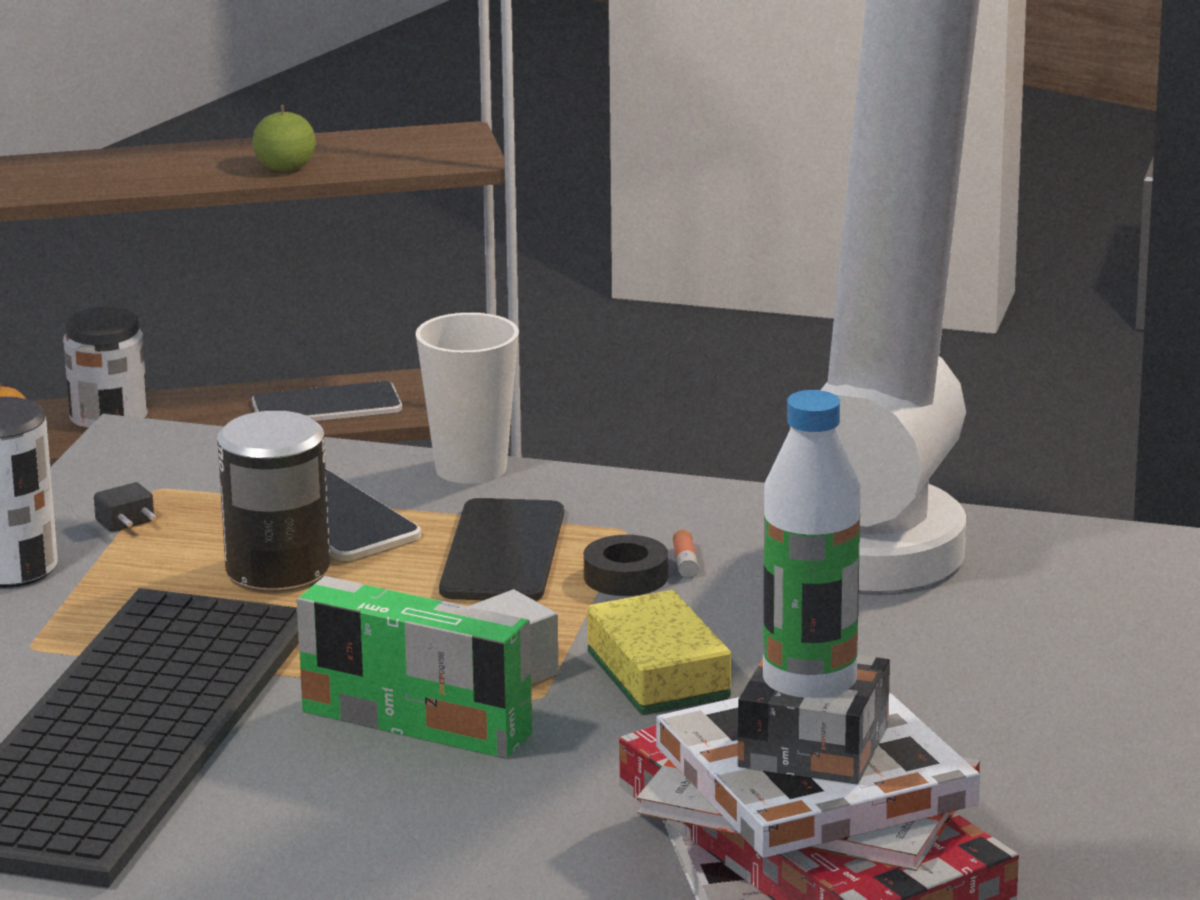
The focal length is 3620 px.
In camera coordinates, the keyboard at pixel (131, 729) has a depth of 7.6ft.
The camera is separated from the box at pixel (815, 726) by 6.9ft.
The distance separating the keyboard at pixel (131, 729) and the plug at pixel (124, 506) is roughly 1.1ft.
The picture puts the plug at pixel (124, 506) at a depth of 8.6ft.
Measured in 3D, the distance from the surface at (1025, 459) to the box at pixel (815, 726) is 8.5ft.
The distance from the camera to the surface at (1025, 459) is 15.2ft.
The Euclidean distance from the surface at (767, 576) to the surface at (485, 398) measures 2.0ft.
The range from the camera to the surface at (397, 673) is 7.7ft.
